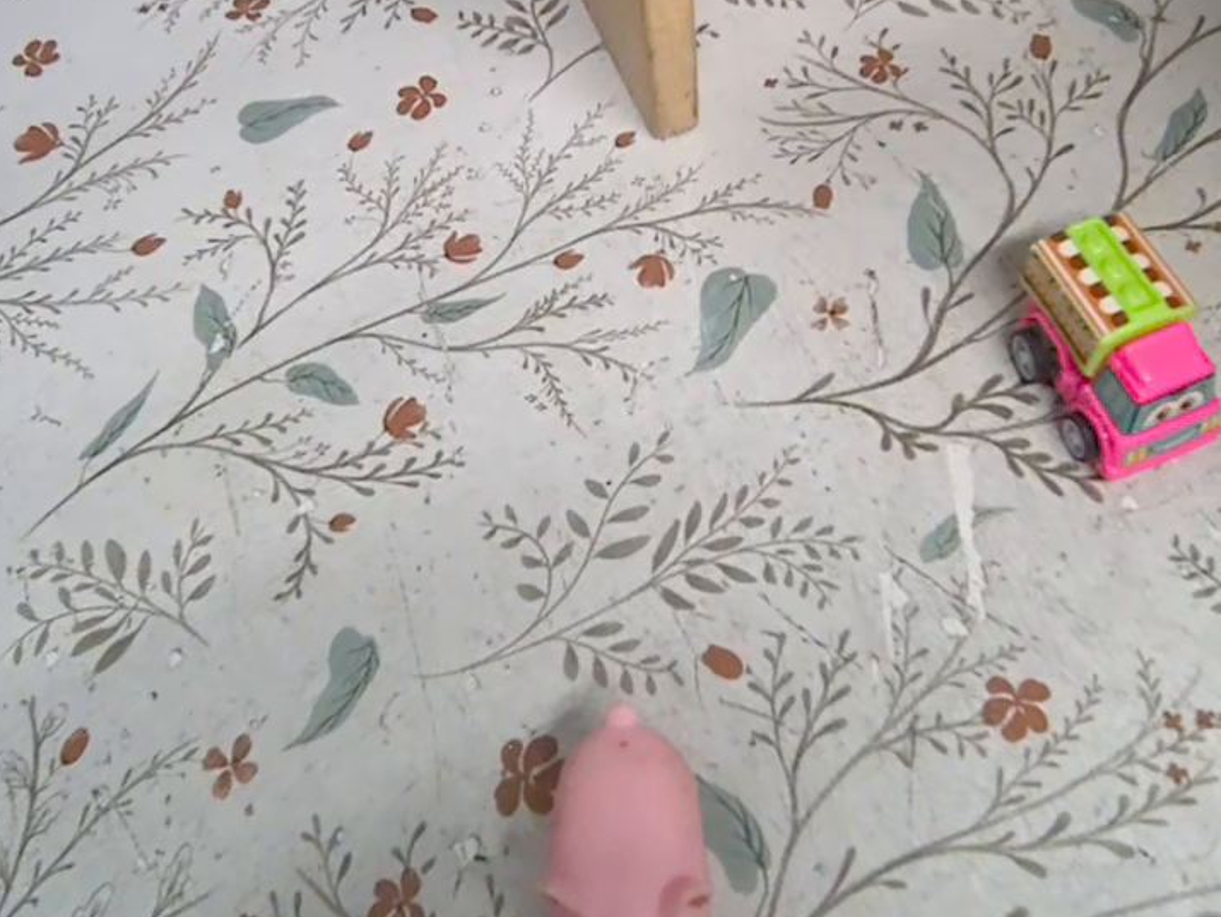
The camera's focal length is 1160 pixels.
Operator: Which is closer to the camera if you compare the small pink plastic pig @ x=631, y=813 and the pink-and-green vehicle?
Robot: Pretty sure it's the small pink plastic pig.
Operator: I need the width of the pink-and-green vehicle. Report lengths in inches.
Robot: 1.7 in, roughly.
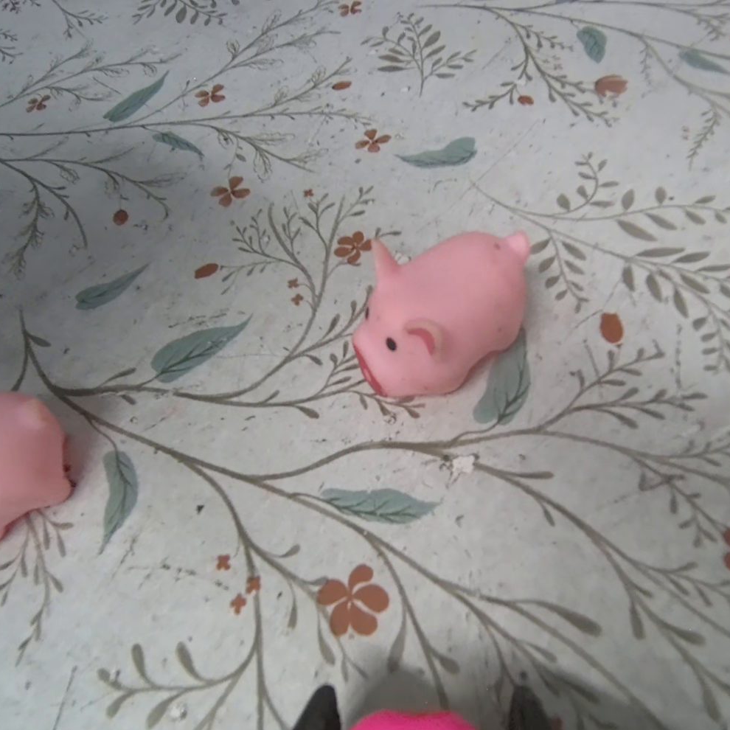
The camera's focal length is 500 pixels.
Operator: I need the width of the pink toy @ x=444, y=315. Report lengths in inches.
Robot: 1.5 in, roughly.
